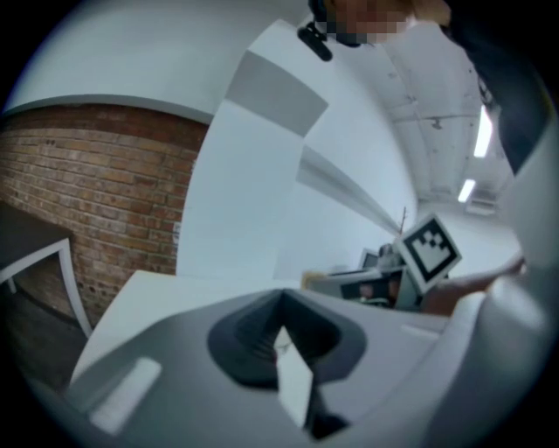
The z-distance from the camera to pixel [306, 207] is 790 millimeters.
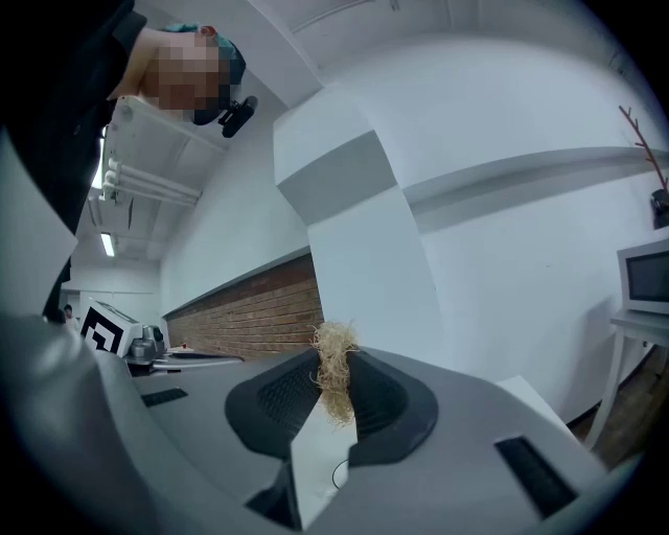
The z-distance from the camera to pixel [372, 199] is 497 millimeters.
